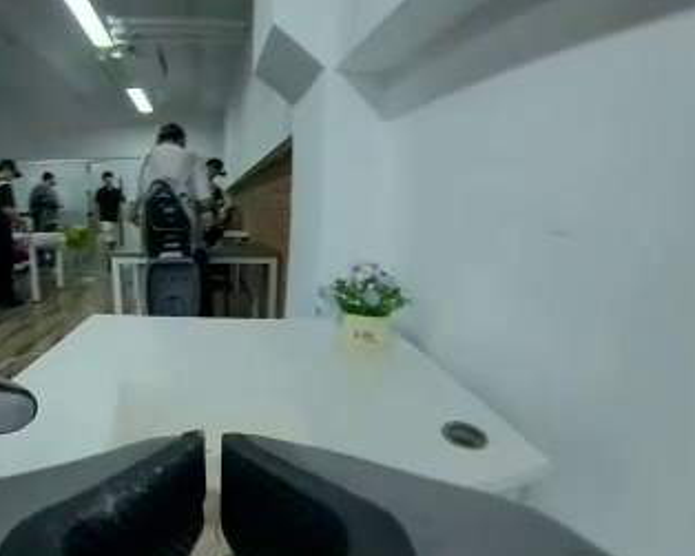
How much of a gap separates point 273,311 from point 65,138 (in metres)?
5.392

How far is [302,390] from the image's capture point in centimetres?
57.0

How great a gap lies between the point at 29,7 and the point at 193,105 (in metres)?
3.347

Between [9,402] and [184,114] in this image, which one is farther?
[184,114]

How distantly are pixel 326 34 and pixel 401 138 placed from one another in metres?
0.395

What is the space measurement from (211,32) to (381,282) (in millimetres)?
3382

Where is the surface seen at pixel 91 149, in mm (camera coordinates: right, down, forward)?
(-4355, -2390, 4472)

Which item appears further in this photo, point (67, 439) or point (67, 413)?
point (67, 413)

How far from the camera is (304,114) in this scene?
3.842 feet

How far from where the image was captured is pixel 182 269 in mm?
1819

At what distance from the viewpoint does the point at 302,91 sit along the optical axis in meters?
1.163

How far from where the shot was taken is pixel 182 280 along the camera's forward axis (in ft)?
5.985

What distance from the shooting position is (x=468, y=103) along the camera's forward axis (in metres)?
0.719

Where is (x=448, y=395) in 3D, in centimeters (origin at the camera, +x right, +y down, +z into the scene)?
(18.9, 20.8, 62.6)

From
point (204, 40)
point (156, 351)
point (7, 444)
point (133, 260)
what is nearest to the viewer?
point (7, 444)

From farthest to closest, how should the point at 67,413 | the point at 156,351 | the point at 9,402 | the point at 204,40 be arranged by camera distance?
the point at 204,40 > the point at 156,351 > the point at 67,413 > the point at 9,402

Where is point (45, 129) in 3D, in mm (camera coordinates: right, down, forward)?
(-5171, -2815, 3975)

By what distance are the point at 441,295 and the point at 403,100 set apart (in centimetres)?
54.6

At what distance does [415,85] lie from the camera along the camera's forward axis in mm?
880

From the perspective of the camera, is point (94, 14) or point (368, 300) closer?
point (368, 300)

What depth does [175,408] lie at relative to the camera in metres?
0.433

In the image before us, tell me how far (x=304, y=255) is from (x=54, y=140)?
6191 mm

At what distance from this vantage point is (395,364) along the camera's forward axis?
28.88 inches
